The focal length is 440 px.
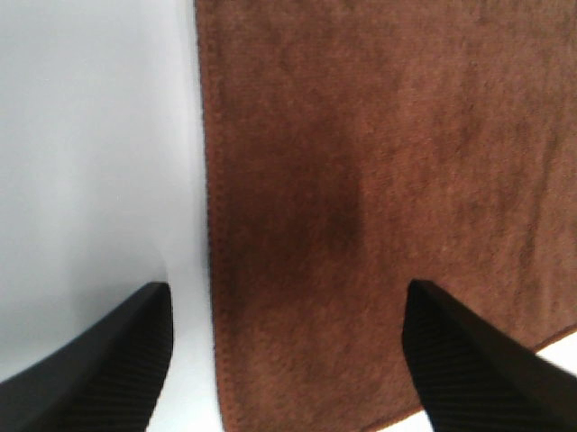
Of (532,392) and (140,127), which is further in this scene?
(140,127)

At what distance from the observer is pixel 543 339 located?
0.213m

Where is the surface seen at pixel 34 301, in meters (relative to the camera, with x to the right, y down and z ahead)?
(-0.059, 0.024, 0.105)

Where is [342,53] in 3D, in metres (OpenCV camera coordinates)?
(0.016, -0.043, 0.133)

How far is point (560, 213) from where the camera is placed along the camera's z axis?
0.201 metres

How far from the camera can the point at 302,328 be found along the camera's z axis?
14.3 centimetres

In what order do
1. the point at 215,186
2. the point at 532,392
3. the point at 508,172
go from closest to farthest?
the point at 532,392 → the point at 215,186 → the point at 508,172

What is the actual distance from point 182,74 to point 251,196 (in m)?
0.038

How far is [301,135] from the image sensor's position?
13.1cm

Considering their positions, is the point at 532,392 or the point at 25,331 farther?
the point at 25,331

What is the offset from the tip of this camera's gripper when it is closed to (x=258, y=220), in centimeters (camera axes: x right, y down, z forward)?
(-0.8, -2.5, 0.8)

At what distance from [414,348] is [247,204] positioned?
0.058 m

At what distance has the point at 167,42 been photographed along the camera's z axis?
0.109 m

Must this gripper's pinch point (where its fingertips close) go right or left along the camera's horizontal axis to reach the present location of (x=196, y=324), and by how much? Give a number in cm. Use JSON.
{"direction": "left", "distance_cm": 2.5}

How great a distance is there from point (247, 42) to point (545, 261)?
0.550 ft

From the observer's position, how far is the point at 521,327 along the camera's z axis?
0.202 meters

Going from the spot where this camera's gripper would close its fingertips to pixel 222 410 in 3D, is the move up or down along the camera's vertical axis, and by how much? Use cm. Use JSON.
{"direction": "down", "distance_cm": 3.2}

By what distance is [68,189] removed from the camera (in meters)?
0.104

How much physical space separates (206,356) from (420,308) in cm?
6.2

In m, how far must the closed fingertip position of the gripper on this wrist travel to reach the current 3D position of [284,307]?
0.017

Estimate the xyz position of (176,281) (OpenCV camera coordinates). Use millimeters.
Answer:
(-30, 23, 121)

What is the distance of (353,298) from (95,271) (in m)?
0.083

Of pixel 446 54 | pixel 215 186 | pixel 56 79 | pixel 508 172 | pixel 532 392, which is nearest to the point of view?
pixel 532 392

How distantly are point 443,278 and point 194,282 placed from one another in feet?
0.322

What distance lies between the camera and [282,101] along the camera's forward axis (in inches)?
4.97

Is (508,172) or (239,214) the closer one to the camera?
(239,214)

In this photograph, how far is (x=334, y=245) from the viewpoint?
0.144m
